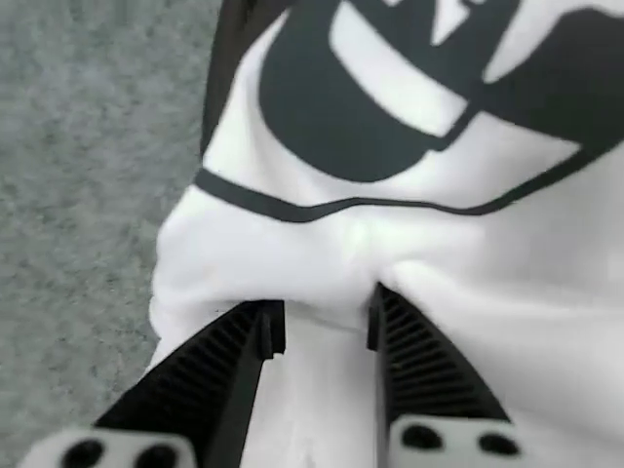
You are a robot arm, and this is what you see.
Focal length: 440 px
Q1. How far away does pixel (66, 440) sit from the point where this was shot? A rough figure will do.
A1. 73 mm

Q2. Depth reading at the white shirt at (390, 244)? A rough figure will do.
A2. 127 mm

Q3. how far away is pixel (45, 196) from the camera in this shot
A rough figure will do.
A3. 150 mm

